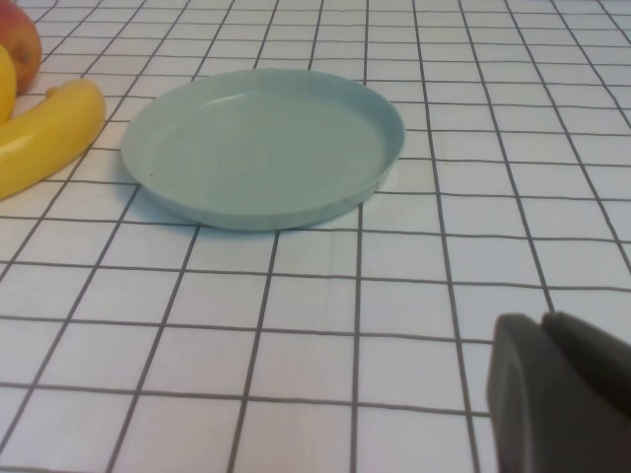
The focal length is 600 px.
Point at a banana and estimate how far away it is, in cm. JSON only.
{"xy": [49, 135], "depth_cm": 38.6}
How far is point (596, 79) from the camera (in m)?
0.506
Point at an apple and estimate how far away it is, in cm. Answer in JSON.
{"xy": [21, 39], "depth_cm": 46.2}
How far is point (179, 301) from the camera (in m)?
0.319
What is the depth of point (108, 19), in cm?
62.0
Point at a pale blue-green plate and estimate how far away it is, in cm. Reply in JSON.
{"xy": [263, 148], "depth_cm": 42.6}
